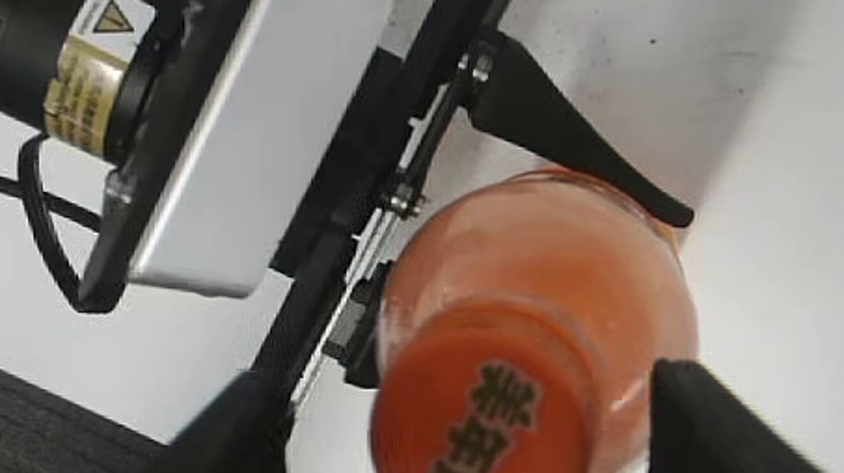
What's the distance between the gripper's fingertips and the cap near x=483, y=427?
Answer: The Euclidean distance from the gripper fingertips to the cap near x=483, y=427 is 0.010 m.
